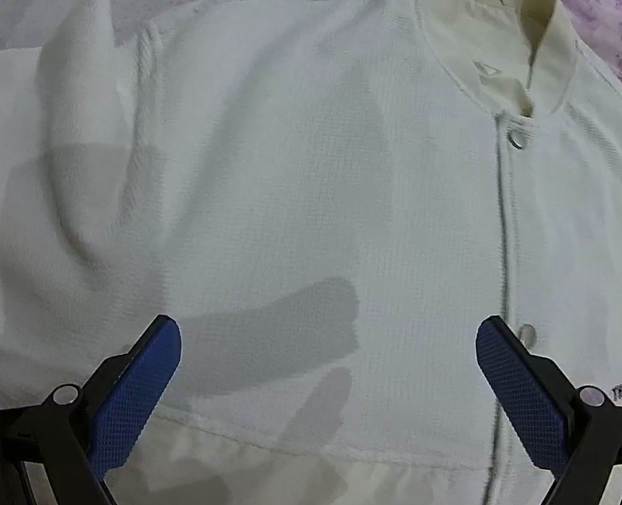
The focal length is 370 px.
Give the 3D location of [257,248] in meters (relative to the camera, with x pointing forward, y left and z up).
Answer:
(0.169, 0.025, 0.002)

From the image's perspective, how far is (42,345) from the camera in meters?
0.140

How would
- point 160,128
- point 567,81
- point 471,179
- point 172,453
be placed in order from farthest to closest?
point 567,81 → point 471,179 → point 160,128 → point 172,453

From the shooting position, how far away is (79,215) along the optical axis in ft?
0.486

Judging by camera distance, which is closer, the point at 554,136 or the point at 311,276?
the point at 311,276

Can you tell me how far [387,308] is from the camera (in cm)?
17.2

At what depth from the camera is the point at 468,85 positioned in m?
0.212

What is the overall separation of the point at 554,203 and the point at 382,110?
0.426 feet

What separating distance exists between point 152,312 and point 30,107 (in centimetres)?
15.3

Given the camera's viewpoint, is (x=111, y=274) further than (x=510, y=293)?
No

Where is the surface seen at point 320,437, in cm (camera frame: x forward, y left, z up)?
(15.5, -0.4, -8.6)

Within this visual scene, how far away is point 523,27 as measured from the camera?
23.5cm

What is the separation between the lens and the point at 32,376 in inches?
5.47

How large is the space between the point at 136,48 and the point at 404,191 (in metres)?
0.176

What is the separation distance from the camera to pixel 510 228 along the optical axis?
0.193m

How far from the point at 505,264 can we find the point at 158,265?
0.598ft

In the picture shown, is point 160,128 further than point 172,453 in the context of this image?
Yes

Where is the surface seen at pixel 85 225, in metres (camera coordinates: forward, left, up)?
(0.148, 0.105, 0.010)

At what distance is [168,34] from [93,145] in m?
0.089

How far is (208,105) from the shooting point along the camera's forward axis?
0.177m

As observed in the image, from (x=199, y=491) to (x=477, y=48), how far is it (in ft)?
1.077

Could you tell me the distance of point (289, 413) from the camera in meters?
0.156

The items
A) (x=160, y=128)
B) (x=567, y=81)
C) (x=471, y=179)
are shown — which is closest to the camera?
(x=160, y=128)
